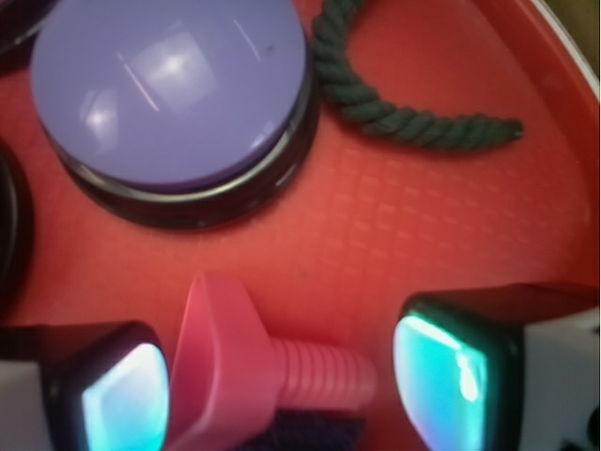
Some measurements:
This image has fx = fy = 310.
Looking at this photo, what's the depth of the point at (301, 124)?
8.9 centimeters

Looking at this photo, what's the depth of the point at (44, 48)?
7.2 centimeters

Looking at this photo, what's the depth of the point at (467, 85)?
12.1 centimeters

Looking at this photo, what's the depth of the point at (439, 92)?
11.9 centimeters

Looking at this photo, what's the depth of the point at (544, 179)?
12.0 centimeters

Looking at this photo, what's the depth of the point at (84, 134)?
7.0 centimeters

